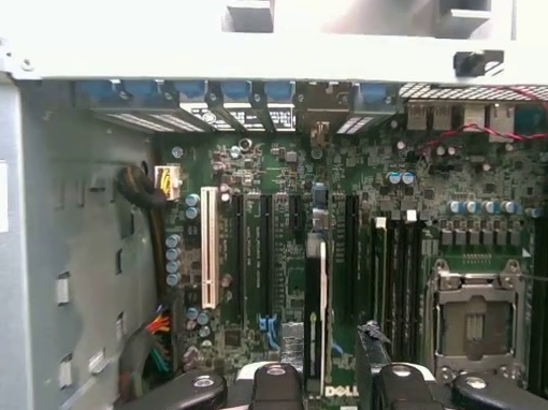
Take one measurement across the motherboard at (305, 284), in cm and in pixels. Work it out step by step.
Actual size: about 26.4 cm
Edges: (182, 297), (534, 262)
Size in pixels = sqrt((534 - 182)^2 + (297 - 262)^2) = 354 px
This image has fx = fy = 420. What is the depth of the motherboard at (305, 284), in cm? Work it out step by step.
Distance from the camera = focal length * actual size / size in pixels = 420 * 26.4 / 354 = 31.3 cm
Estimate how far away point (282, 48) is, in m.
0.154
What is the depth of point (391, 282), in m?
0.311
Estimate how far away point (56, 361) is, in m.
0.183
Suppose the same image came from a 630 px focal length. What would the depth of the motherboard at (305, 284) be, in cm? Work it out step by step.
Distance from the camera = focal length * actual size / size in pixels = 630 * 26.4 / 354 = 47.0 cm
